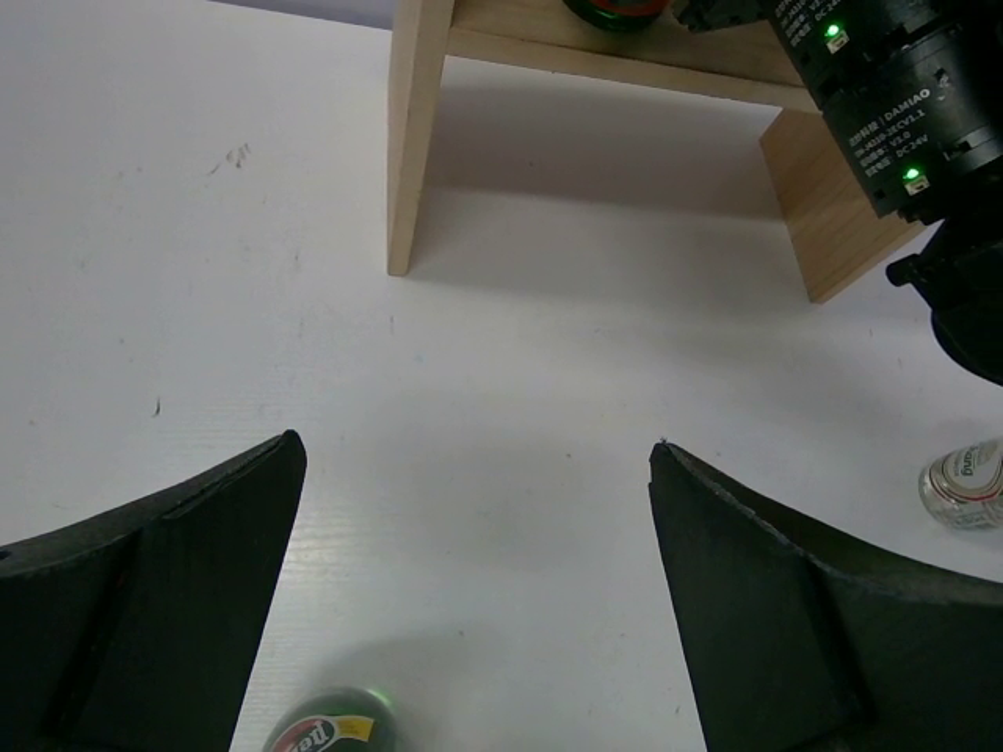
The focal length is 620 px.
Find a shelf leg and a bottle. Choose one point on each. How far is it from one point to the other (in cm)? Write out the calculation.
Shelf leg: pixel (840, 242), depth ≈ 53.1 cm
Bottle: pixel (963, 481), depth ≈ 46.5 cm
Offset across the image ≈ 20.7 cm
Depth offset = 53.1 − 46.5 = 6.6 cm
Straight-line distance = √(offset across the image² + depth offset²) = √(20.7² + 6.6²) = 21.7 cm
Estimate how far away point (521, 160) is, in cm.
54.9
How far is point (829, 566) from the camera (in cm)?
7.5
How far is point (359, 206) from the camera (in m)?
0.491
